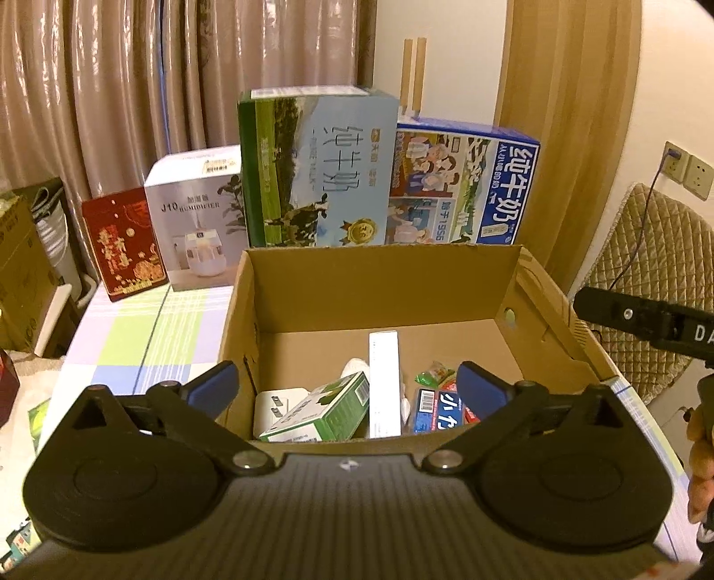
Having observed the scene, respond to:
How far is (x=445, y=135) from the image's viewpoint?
17.98 inches

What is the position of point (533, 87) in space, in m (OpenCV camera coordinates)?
(0.370, -0.393, 0.508)

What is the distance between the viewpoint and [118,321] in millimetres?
410

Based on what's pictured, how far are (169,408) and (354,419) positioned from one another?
19.8cm

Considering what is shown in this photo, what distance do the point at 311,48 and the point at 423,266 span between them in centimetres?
115.4

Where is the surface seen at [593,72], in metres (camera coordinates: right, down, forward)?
(0.566, -0.488, 0.495)

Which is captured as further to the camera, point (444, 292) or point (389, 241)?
point (389, 241)

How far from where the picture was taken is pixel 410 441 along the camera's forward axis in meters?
0.193

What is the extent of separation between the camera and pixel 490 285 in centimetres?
40.7

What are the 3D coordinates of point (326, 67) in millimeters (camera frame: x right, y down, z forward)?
(-90, -853, 1117)

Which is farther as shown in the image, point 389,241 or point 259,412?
point 389,241

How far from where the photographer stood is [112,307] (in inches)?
16.90

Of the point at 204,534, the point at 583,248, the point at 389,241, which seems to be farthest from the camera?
the point at 583,248

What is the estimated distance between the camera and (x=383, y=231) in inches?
19.78

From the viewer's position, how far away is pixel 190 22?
823 millimetres

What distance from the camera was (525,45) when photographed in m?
0.449

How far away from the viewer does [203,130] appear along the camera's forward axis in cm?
111.4

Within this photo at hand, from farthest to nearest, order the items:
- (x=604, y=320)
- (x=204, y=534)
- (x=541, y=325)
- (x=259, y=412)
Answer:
(x=541, y=325), (x=259, y=412), (x=604, y=320), (x=204, y=534)

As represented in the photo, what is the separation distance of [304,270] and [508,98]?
0.516 m

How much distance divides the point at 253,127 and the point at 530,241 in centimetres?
71.0

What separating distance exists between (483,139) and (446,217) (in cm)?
14.9

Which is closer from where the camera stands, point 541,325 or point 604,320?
point 604,320

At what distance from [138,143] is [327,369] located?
1.247 meters
